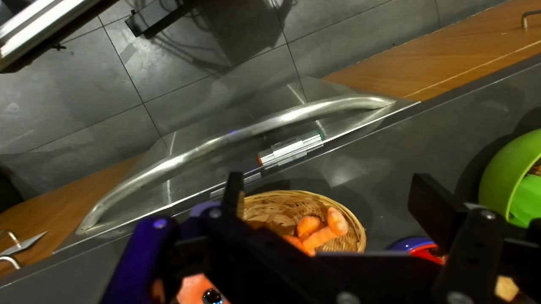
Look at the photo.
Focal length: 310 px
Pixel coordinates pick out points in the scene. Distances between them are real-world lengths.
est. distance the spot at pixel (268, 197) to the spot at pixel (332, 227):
8.4 centimeters
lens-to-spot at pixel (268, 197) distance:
37.9 centimeters
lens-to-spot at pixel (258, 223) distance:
43.1 centimeters
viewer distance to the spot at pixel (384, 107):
50.0 centimeters
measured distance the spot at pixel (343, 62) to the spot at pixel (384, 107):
87.3 centimeters
